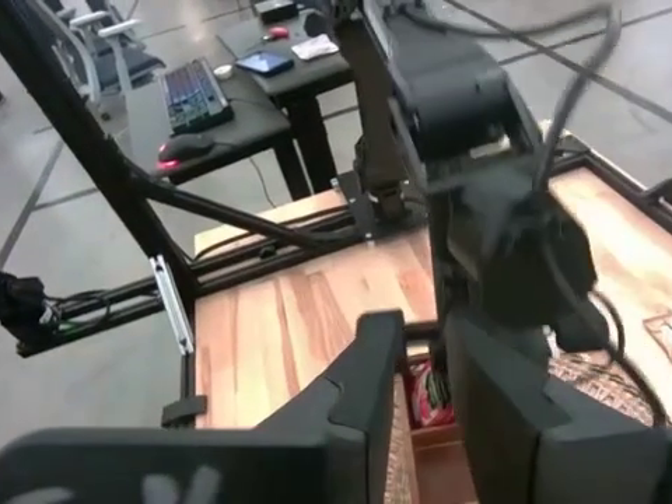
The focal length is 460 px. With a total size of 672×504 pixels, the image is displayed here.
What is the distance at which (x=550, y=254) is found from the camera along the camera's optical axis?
0.724ft

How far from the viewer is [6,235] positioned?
2.83 m

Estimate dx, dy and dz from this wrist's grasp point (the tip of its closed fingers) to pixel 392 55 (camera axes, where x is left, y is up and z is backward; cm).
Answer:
(-1.8, 15.1, -19.4)

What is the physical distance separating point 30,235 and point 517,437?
127.43 inches

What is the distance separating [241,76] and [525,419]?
1329mm

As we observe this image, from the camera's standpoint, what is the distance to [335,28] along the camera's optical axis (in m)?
0.47

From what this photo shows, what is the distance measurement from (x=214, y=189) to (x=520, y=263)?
2.42 m

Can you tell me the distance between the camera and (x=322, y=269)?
753 millimetres

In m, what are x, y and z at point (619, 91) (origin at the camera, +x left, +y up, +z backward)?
(-1.620, 0.918, -2.445)

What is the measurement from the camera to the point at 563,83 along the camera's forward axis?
2591 mm

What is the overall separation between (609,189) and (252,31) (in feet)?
3.43

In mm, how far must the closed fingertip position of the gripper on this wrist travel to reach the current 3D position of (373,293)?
582

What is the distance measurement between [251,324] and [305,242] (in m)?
0.15

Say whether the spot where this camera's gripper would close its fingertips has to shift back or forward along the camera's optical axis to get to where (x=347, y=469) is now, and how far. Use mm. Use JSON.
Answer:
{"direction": "back", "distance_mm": 61}

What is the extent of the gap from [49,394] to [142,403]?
1.417 ft

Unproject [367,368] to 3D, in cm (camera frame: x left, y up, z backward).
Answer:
(-0.6, -2.0, -7.8)

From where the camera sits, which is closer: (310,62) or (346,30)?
(346,30)

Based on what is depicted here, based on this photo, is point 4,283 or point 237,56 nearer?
point 4,283

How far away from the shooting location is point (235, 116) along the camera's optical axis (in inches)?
43.32

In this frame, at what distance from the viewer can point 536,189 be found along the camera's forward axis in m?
0.22

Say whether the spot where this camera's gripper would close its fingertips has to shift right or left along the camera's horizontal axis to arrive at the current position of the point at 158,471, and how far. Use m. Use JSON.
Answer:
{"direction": "left", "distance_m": 0.035}

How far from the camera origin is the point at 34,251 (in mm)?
2624

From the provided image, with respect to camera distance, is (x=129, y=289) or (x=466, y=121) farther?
(x=129, y=289)

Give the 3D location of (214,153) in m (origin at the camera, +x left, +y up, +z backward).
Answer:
(0.258, 0.213, -1.004)

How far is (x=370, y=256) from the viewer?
2.450ft

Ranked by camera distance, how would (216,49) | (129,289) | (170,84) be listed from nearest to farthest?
(129,289) → (170,84) → (216,49)

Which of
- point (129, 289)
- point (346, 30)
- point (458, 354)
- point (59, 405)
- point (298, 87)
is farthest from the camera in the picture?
point (59, 405)
